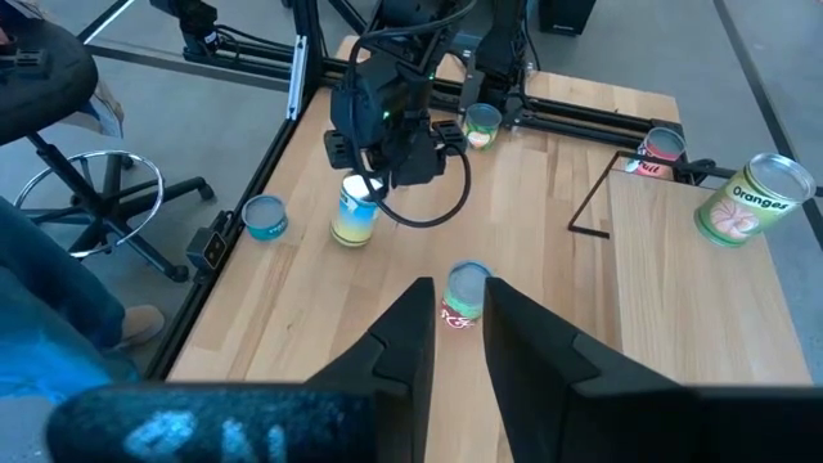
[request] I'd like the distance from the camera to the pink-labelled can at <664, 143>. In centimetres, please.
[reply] 72.7
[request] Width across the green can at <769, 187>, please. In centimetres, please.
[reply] 6.9
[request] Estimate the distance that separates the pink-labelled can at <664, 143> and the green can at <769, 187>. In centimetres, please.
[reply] 31.0
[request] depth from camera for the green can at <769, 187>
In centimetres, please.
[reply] 44.2
